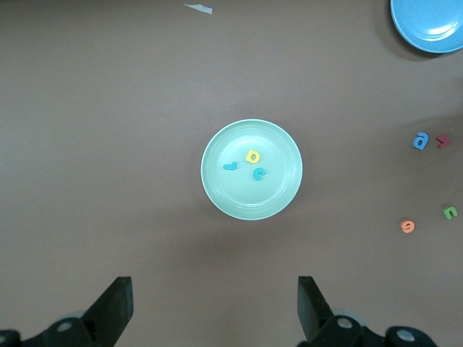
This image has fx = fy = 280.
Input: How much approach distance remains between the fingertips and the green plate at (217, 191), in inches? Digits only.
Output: 15.6
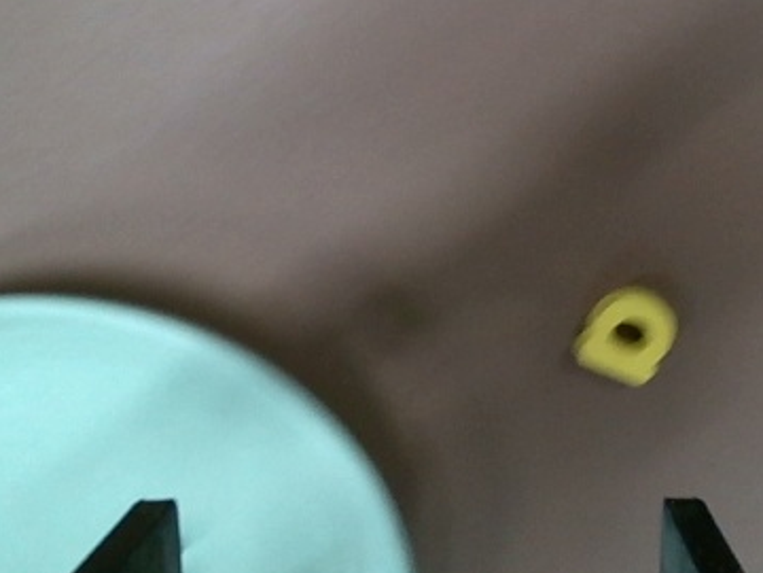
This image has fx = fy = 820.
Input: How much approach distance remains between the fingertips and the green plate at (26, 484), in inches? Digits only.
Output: 2.8
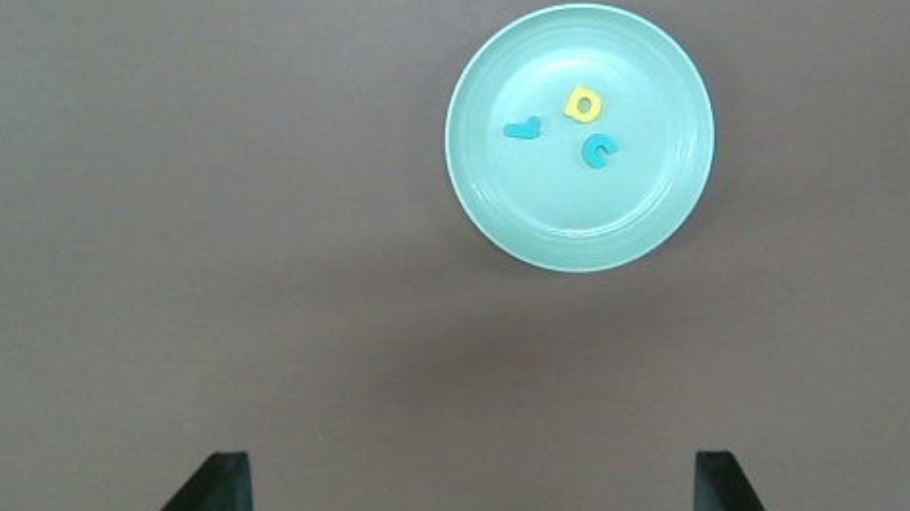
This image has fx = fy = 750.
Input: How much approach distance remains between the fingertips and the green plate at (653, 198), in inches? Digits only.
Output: 16.3
